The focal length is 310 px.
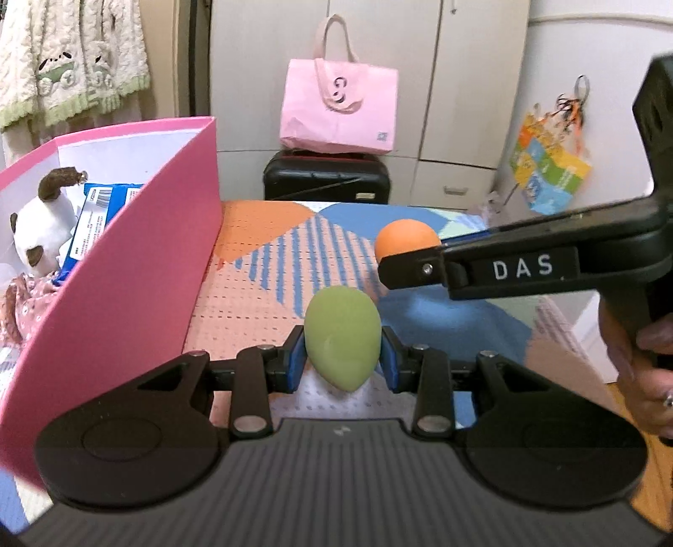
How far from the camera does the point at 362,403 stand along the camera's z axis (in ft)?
0.551

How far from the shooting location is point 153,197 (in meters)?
0.134

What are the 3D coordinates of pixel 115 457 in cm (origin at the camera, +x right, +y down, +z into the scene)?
(-4.4, 3.9, 4.0)

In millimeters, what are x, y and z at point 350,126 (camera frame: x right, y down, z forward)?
(29, -361, 801)

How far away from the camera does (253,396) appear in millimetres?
72

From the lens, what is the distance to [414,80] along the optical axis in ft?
2.826

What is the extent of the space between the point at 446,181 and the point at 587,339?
74.2 centimetres

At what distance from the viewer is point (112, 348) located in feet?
0.311

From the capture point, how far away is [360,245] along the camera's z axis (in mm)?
297

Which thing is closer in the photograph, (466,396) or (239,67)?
(466,396)

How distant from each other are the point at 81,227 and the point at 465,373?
9.67 inches

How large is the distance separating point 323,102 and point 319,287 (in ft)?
2.295

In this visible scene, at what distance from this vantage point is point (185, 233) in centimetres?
18.6

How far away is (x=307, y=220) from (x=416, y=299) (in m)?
0.146

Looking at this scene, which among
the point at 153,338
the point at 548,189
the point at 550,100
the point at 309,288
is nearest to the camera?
the point at 153,338

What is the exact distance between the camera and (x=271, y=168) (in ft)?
2.658

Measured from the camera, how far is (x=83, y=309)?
0.078 metres

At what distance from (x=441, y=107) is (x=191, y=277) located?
0.992 m

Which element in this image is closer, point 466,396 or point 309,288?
point 466,396

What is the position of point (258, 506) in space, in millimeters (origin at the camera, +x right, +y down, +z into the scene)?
(-13, 39, 37)

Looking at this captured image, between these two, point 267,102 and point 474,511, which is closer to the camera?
point 474,511

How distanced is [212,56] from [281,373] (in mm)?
983

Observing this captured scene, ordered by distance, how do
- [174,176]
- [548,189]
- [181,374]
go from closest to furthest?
[181,374], [174,176], [548,189]
